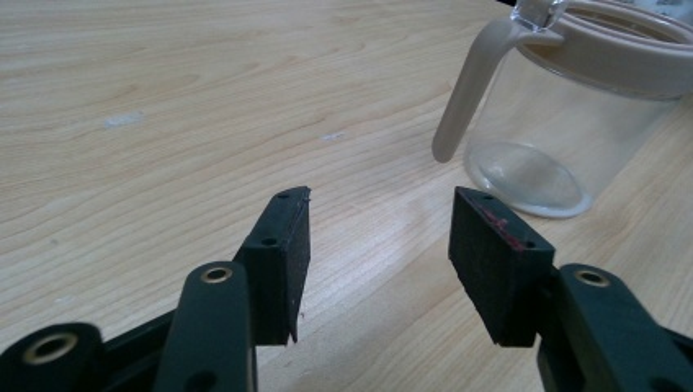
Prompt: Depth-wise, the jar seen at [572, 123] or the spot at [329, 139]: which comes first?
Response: The jar seen at [572, 123].

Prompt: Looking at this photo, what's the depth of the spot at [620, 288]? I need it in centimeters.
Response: 6.2 centimeters.

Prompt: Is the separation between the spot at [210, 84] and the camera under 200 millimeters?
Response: No.

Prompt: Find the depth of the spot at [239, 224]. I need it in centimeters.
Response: 16.6 centimeters.

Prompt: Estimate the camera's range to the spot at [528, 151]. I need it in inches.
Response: 7.0 inches.

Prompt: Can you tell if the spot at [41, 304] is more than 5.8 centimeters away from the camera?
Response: Yes.

